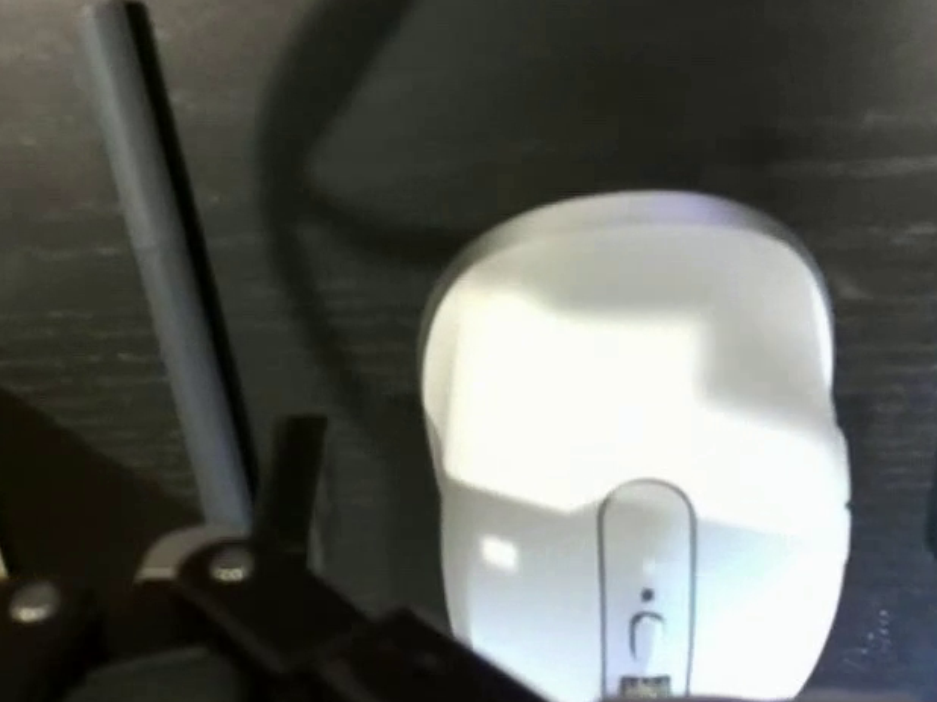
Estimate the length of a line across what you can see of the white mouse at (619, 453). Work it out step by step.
True span ≈ 5.7 cm
Edge pixels: (433, 473), (840, 430)
Span in pixels = √((840 − 433)² + (473 − 430)²) = 409 px
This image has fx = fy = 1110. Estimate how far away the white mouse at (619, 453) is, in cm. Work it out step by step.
Distance = focal length × true span ÷ span in pixels = 1110 × 5.7 ÷ 409 = 15.5 cm
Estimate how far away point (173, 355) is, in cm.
17.6
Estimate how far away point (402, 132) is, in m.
0.169
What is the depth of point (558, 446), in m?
0.150
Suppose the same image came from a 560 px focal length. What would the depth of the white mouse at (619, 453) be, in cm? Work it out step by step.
Distance = focal length × true span ÷ span in pixels = 560 × 5.7 ÷ 409 = 7.8 cm
